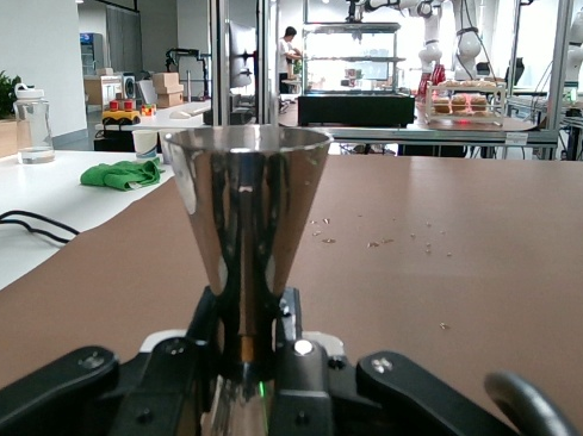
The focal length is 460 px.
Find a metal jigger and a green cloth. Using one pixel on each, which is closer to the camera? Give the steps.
Metal jigger: pixel (247, 179), depth ≈ 11.4 cm
Green cloth: pixel (125, 174), depth ≈ 100.3 cm
Comparison: 11.4 < 100.3
Closer to the camera: metal jigger
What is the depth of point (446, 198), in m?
0.875
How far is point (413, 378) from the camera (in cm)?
10.7
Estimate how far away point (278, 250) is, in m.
0.123
